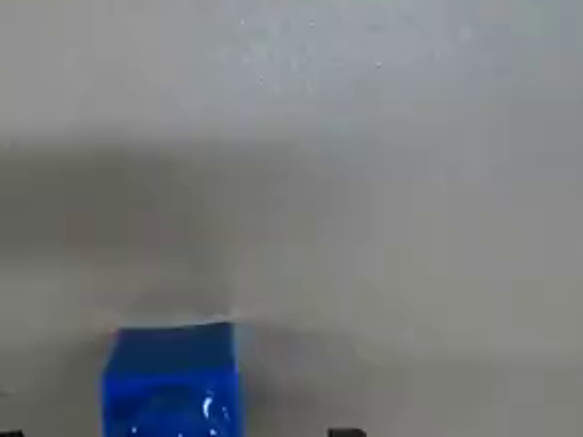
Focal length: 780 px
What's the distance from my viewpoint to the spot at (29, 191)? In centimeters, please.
19.6 centimeters
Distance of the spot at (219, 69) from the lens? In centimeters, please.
19.6 centimeters
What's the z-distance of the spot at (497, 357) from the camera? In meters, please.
0.215 meters
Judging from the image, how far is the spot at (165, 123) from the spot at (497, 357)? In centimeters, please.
10.9 centimeters
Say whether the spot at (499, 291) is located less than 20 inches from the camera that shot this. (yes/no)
Yes
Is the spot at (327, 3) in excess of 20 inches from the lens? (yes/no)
No
